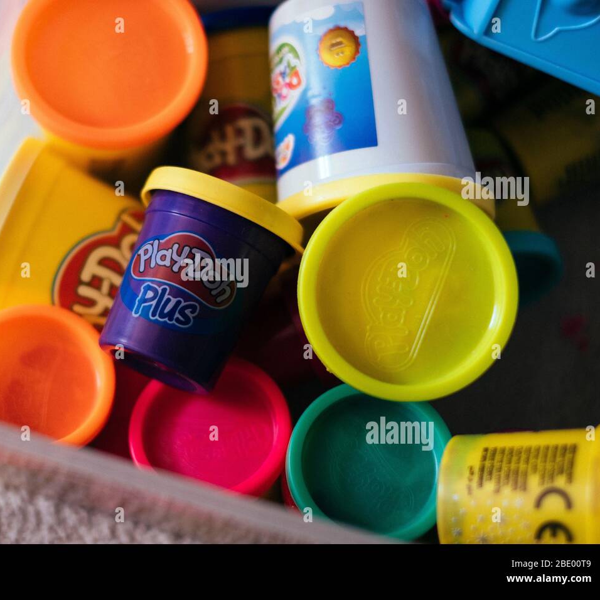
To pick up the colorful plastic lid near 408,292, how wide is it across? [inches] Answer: 2.8
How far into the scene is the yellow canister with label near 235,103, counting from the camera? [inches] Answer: 16.7
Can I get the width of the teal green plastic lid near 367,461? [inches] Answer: 2.0
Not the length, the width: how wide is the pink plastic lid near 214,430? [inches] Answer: 2.2
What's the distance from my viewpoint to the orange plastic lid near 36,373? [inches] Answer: 15.6
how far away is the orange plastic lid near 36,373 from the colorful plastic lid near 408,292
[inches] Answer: 5.1
